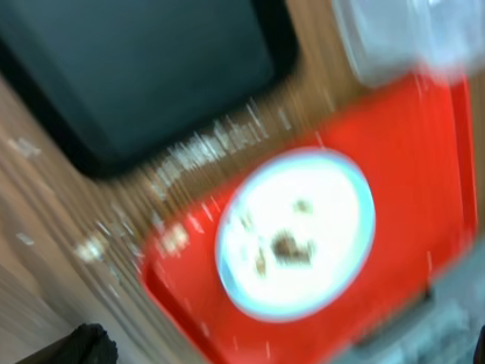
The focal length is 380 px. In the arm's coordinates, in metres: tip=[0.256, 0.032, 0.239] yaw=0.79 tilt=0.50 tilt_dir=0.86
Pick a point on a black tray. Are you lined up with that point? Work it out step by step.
Black tray: pixel (125, 70)
Where the gripper would land: (142, 136)
Gap right in the image ≈ -0.005 m
Gap up in the image ≈ 0.049 m
Image right, in the arm's axes = (cos(yaw), sin(yaw)) = (cos(0.79), sin(0.79)) = (0.704, 0.710)
Image up, in the arm's axes = (-sin(yaw), cos(yaw)) = (-0.710, 0.704)
Move = gap right × image right + gap up × image up = -0.005 × (0.704, 0.710) + 0.049 × (-0.710, 0.704) = (-0.038, 0.031) m
New position = tip + move = (0.256, 0.032) + (-0.038, 0.031) = (0.218, 0.063) m
Length of the move = √((-0.038)² + 0.031²) = 0.049 m
Lined up (within 0.02 m)? 0.049 ≥ 0.02, so no
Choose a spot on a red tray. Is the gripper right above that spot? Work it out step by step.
Red tray: pixel (404, 135)
Where the gripper would land: (142, 136)
Gap right in the image ≈ 0.279 m
Gap up in the image ≈ -0.029 m
Image right, in the arm's axes = (cos(yaw), sin(yaw)) = (cos(0.79), sin(0.79)) = (0.704, 0.710)
Image up, in the arm's axes = (-sin(yaw), cos(yaw)) = (-0.710, 0.704)
Move = gap right × image right + gap up × image up = 0.279 × (0.704, 0.710) + (-0.029) × (-0.710, 0.704) = (0.217, 0.178) m
New position = tip + move = (0.256, 0.032) + (0.217, 0.178) = (0.473, 0.210) m
Length of the move = √(0.217² + 0.178²) = 0.281 m
Lined up (within 0.02 m)? 0.281 ≥ 0.02, so no
